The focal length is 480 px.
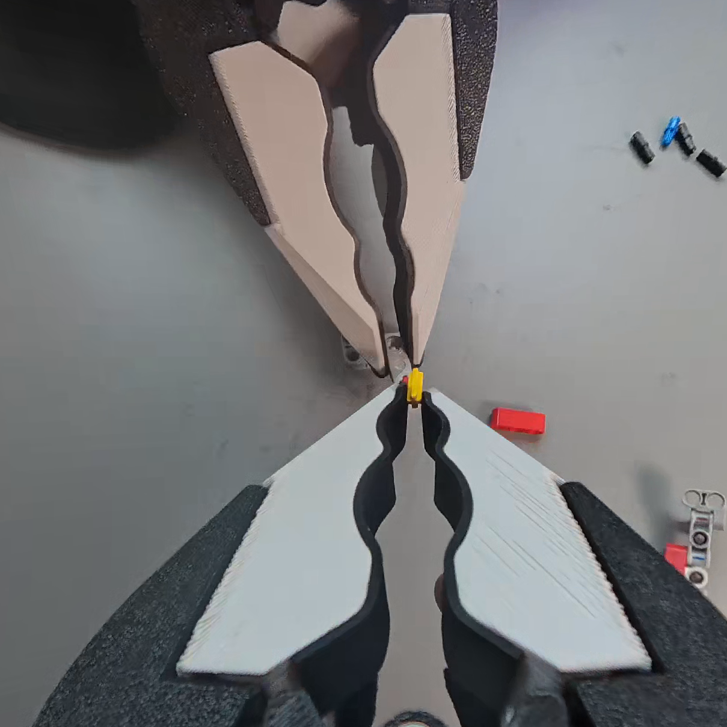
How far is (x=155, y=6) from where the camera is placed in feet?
0.441

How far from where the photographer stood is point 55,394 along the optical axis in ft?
0.682

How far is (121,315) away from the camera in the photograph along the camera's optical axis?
221mm

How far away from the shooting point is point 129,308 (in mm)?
222

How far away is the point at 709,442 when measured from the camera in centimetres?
19.9

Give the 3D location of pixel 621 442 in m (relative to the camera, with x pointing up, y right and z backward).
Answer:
(-0.036, 0.116, -0.200)

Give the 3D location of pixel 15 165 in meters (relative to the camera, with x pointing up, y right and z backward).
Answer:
(0.080, -0.147, -0.247)

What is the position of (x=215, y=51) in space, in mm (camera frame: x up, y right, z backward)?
(74, -34, -140)

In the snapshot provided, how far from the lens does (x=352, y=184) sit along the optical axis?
0.811ft

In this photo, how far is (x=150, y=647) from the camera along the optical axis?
0.211ft

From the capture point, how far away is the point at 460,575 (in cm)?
7.1

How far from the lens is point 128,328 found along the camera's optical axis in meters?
0.219
